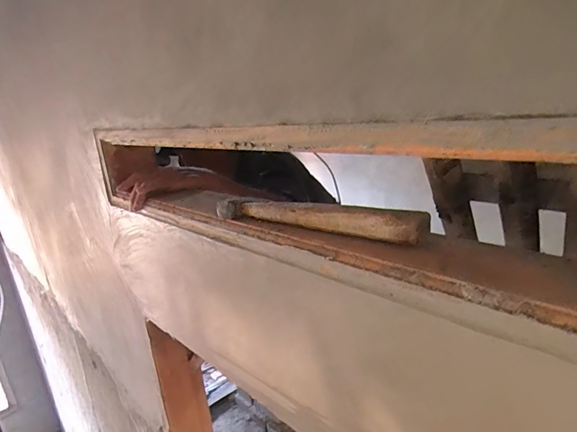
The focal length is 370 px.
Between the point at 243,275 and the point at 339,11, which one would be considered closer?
the point at 339,11

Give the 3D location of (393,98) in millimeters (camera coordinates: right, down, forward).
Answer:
(78, -87, 276)

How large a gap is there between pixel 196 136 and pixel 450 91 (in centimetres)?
32.0

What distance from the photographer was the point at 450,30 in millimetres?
239

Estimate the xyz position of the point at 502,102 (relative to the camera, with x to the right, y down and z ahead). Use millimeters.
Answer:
(132, -70, 229)

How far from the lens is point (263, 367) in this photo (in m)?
0.511

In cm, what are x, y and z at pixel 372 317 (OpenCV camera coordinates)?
(7.8, 9.4, 34.6)

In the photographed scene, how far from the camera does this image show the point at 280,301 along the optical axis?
43.6cm

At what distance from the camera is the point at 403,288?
31.4 centimetres

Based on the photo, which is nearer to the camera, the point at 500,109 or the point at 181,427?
the point at 500,109

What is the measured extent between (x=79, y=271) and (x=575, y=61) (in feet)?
4.009

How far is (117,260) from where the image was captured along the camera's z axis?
0.808 m

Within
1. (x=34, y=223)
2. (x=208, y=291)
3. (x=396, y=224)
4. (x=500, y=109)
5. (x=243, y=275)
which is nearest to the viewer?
(x=500, y=109)

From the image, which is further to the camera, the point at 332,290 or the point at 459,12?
the point at 332,290

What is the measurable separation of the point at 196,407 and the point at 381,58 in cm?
92.1

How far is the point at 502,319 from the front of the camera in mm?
260

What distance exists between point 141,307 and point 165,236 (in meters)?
0.253

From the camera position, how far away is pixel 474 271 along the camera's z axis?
306mm

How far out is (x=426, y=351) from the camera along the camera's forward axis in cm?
31.0

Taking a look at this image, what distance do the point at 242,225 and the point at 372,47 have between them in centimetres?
27.0

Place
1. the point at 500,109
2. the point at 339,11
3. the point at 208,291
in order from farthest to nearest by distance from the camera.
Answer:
1. the point at 208,291
2. the point at 339,11
3. the point at 500,109

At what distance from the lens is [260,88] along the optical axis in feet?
1.265

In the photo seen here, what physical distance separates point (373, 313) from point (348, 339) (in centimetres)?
4.9
